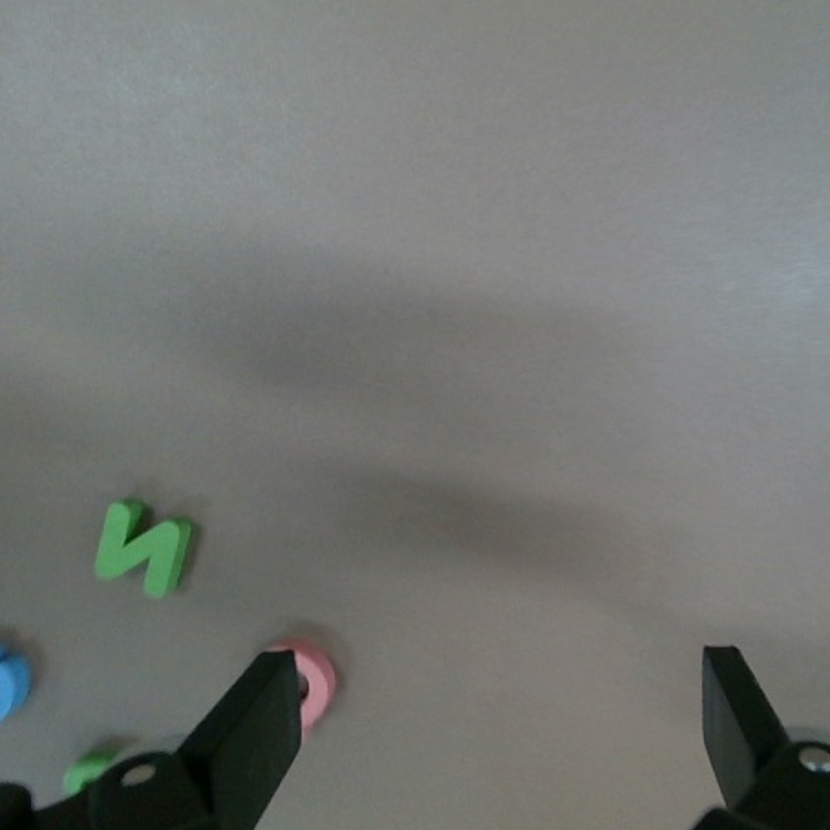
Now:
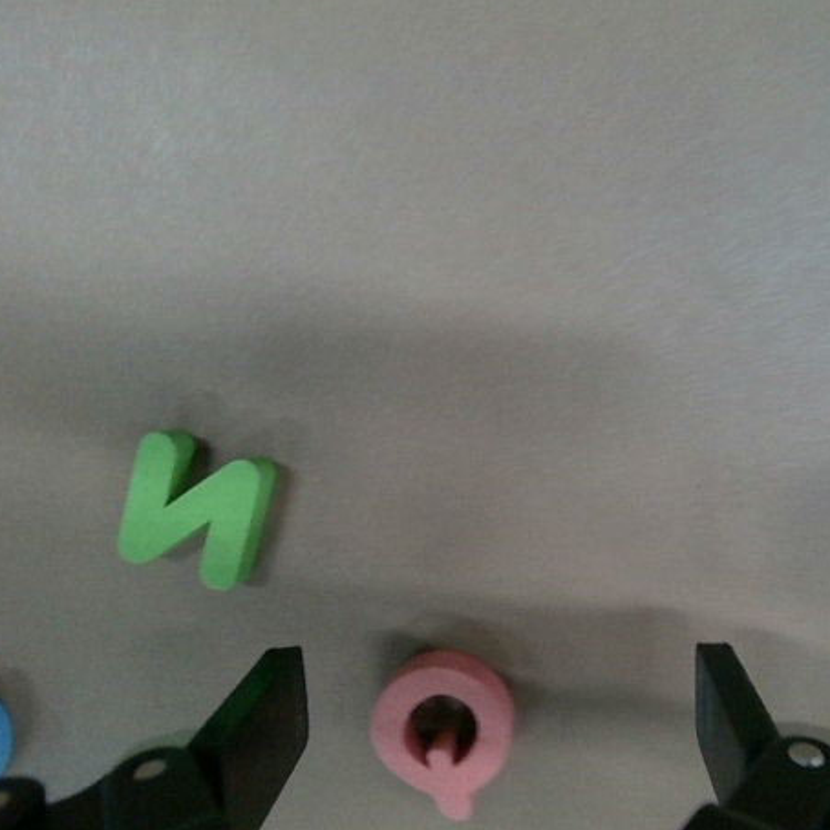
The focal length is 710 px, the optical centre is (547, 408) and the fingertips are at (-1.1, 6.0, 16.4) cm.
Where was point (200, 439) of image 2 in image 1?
[146, 505]
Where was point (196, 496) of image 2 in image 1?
[142, 541]
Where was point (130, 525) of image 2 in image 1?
[102, 556]
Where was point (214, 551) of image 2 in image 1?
[152, 574]
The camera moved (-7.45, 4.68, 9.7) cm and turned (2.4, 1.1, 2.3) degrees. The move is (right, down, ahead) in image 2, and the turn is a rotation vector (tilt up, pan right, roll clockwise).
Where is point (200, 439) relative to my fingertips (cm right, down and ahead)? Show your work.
Match in image 1: (146, 505)
Lens distortion: small
Without the rotation = (146, 505) rotated by (-2.4, -1.1, -2.3) degrees = (130, 553)
Shift in y = 553 − 439 = 114 px
Pixels from centre = 553 − 408 = 145 px
Depth = (focal length × move down − pixels from centre × move ahead) ÷ shift = (710 × 4.68 − 145 × 9.7) ÷ 114 = (3322.8 − 1406.5) ÷ 114 = 1916.3 ÷ 114 = 16.8 cm
Right of the camera = (x − centre x) × depth ÷ focal length = (200 − 547) × 16.8 ÷ 710 = -8.2 cm
Down from the camera = (y − centre y) × depth ÷ focal length = (439 − 408) × 16.8 ÷ 710 = 0.7 cm
Offset = (right, down, depth) − fingertips = (-8.2, 0.7, 16.8) − (-1.1, 6.0, 16.4) = (-7.1, -5.3, 0.4) cm
Would closing now pinch that exact spot? no
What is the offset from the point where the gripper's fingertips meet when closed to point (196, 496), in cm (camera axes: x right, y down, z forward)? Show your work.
Match in image 1: (142, 541)
Lens distortion: small
Without the rotation = (142, 541) rotated by (-2.4, -1.1, -2.3) degrees = (126, 591)
Shift in y = 591 − 496 = 95 px
Pixels from centre = 591 − 408 = 183 px
Depth = (focal length × move down − pixels from centre × move ahead) ÷ shift = (710 × 4.68 − 183 × 9.7) ÷ 95 = (3322.8 − 1775.1) ÷ 95 = 1547.7 ÷ 95 = 16.3 cm
Right of the camera = (x − centre x) × depth ÷ focal length = (196 − 547) × 16.3 ÷ 710 = -8.1 cm
Down from the camera = (y − centre y) × depth ÷ focal length = (496 − 408) × 16.3 ÷ 710 = 2.0 cm
Offset = (right, down, depth) − fingertips = (-8.1, 2.0, 16.3) − (-1.1, 6.0, 16.4) = (-7.0, -4.0, -0.1) cm
Would closing now pinch that exact spot? no
